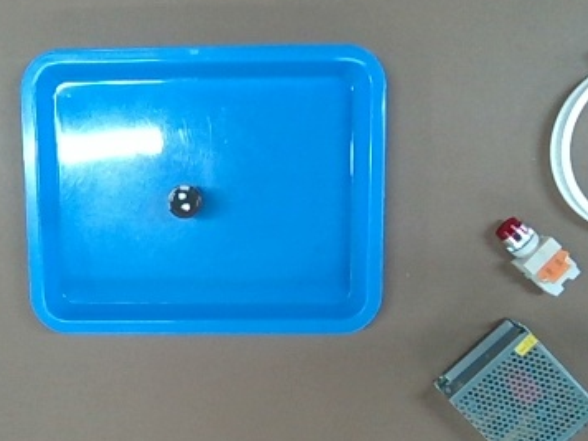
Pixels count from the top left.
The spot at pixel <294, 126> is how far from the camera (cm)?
62.4 centimetres
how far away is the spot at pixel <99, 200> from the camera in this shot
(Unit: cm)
61.2 centimetres
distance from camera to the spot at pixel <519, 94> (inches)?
25.3 inches
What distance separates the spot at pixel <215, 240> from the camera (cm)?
62.4 centimetres
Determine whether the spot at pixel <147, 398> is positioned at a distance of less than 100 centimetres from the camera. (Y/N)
Y
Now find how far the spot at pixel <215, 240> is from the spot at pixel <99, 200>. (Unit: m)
0.119 metres
